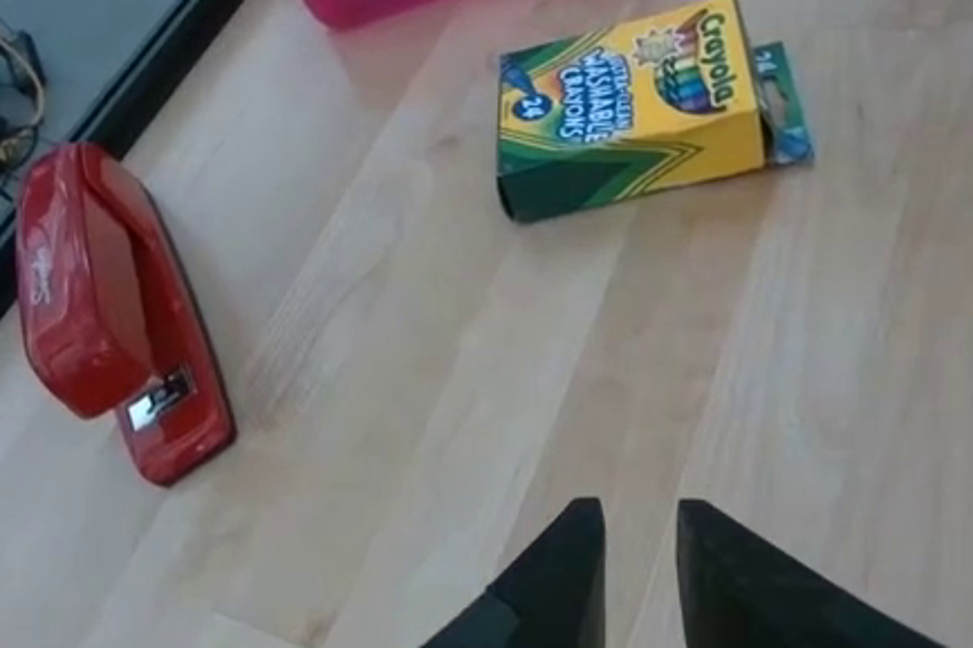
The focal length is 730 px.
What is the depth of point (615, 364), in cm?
24.8
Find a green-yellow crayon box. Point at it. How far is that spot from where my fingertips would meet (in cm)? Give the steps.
Where the fingertips would meet: at (642, 534), depth ≈ 11.0 cm
Green-yellow crayon box: at (642, 108), depth ≈ 26.7 cm
Forward = object depth - fingertip depth = 26.7 - 11.0 = 15.7 cm
Right of the fingertips ≈ 1.5 cm
Down from the fingertips ≈ -12.9 cm
Straight-line distance = √(forward² + right² + down²) = √(15.7² + 1.5² + (-12.9)²) = 20.4 cm
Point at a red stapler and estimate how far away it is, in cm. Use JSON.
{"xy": [117, 346], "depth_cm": 24.4}
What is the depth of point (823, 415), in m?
0.220
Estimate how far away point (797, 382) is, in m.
0.228
